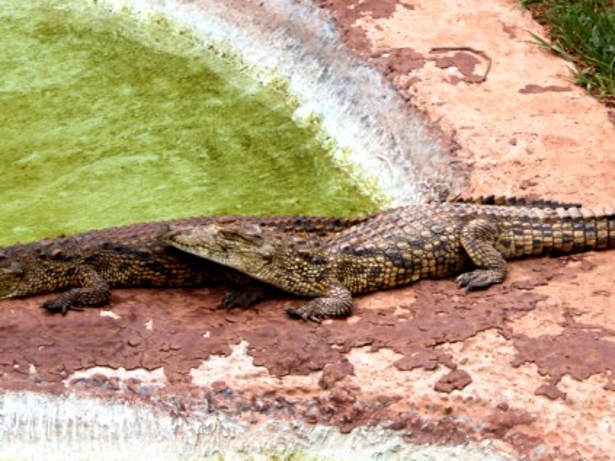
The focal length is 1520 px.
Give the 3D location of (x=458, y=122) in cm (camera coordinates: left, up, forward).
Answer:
(-62, 44, 615)

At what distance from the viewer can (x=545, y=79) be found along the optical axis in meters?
6.46

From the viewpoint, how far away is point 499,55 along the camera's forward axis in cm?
664

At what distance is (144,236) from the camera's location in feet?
17.3

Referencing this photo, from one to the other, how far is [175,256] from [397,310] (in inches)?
31.5

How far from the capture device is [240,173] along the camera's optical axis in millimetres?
6615

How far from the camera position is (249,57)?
7554 mm

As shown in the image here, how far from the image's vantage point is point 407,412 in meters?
4.56

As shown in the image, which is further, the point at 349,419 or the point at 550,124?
the point at 550,124

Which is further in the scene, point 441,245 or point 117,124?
point 117,124

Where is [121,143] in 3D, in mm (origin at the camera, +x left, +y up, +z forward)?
(826, 390, 6889)

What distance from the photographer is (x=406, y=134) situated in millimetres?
6333

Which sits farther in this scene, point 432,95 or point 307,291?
point 432,95

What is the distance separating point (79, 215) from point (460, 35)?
1.88 m

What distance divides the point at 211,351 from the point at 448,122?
179 centimetres

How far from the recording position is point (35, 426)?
474 centimetres

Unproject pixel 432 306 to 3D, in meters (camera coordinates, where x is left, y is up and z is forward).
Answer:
(-0.42, -0.25, 5.09)

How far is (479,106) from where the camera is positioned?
6.25m

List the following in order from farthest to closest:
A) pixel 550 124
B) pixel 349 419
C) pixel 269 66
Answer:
pixel 269 66 > pixel 550 124 > pixel 349 419

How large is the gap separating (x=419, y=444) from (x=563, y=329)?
63 cm

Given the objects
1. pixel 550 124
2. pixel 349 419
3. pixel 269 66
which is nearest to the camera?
pixel 349 419

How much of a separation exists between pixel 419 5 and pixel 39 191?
1.97 metres

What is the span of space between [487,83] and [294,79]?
1.16 m
